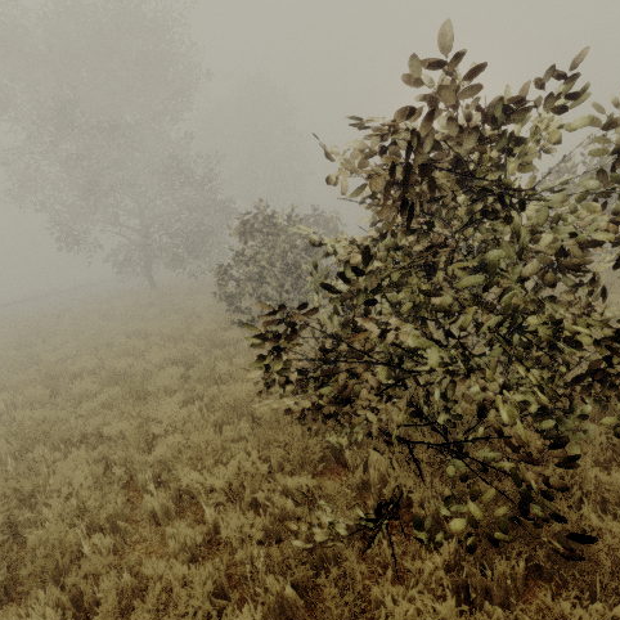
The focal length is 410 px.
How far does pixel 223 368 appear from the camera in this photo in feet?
27.8

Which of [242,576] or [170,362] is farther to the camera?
[170,362]

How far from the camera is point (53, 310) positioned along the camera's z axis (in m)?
26.6

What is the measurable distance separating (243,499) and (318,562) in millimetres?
1251

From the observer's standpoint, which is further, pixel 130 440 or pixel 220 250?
pixel 220 250

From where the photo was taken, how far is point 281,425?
19.4 feet

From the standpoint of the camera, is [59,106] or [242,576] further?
[59,106]

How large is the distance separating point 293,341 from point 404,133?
5.85ft

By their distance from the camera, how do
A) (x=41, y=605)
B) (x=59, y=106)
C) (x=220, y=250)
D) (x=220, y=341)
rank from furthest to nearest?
(x=220, y=250) > (x=59, y=106) > (x=220, y=341) > (x=41, y=605)

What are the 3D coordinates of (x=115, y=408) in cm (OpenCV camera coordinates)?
(-329, 166, 687)

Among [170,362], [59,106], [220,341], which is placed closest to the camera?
[170,362]

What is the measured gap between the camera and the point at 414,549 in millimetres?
3720

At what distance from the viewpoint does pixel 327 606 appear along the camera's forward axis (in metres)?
3.07

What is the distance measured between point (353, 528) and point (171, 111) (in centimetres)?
2808

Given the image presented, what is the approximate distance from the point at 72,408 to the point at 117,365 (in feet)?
5.24

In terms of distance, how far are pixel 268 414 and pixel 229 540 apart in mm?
2087

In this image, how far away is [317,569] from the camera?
11.8ft

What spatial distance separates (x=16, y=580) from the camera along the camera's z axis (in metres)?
4.17

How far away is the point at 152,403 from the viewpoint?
7.48 meters

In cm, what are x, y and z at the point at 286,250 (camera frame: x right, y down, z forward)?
(-67, -164, 1140)

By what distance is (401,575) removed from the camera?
3.48 m

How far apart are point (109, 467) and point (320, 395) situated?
375 centimetres

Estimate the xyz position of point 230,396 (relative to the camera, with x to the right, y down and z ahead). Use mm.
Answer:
(-1283, 1408, 6609)
